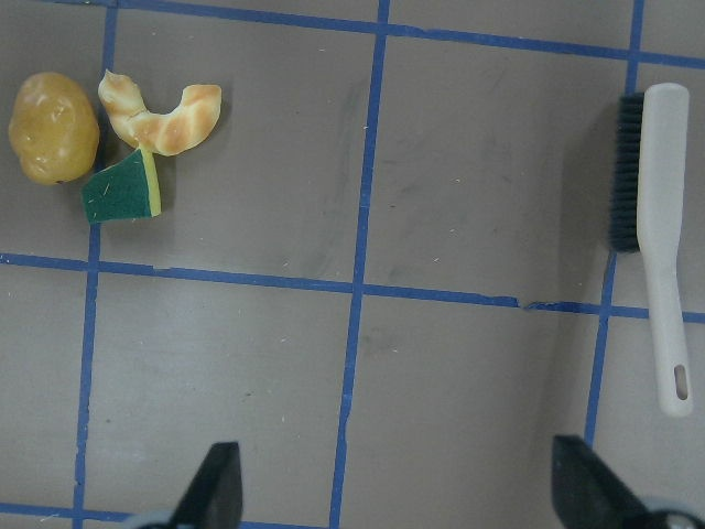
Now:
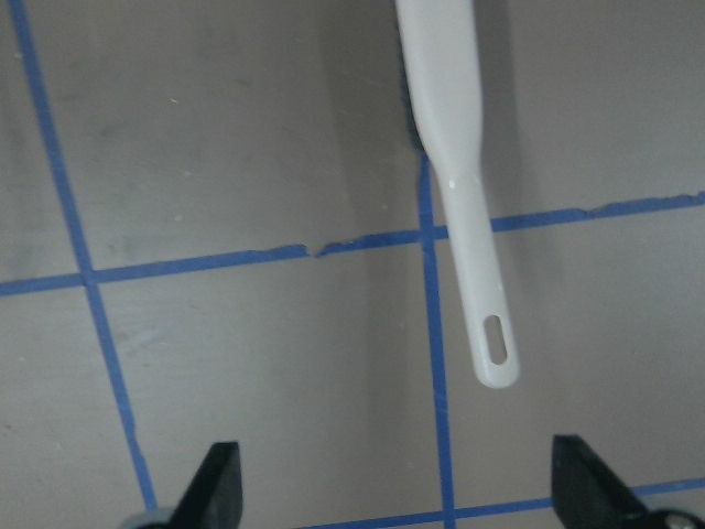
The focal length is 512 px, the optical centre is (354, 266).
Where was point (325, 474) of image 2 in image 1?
[485, 489]
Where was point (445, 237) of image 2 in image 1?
[618, 314]
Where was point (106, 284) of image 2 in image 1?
[368, 296]
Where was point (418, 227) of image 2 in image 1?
[599, 303]
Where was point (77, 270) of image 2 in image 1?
[351, 281]
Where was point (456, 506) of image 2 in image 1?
out of view
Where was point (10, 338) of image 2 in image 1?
[279, 322]
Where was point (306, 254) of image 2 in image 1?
[517, 305]
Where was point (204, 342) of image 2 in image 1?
[425, 356]
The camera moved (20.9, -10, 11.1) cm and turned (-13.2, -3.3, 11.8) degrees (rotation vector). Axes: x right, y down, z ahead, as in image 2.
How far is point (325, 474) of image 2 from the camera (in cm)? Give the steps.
Match in image 1: (485, 489)
Lens distortion: small
Without the rotation = (485, 489) rotated by (13.2, 3.3, -11.8) degrees = (537, 331)
Shift in x = 537 - 325 = 212 px
Pixels from centre = 537 - 354 = 183 px
Depth = (focal length * move right - pixels from centre * move ahead) / shift = (512 * 20.9 - 183 * 11.1) / 212 = (10700.8 - 2031.3) / 212 = 8669.5 / 212 = 40.9 cm
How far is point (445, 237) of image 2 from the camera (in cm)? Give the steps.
Match in image 1: (618, 314)
Lens distortion: small
Without the rotation = (618, 314) rotated by (13.2, 3.3, -11.8) degrees = (654, 135)
Shift in x = 654 - 445 = 209 px
Pixels from centre = 654 - 354 = 300 px
Depth = (focal length * move right - pixels from centre * move ahead) / shift = (512 * 20.9 - 300 * 11.1) / 209 = (10700.8 - 3330) / 209 = 7370.8 / 209 = 35.3 cm
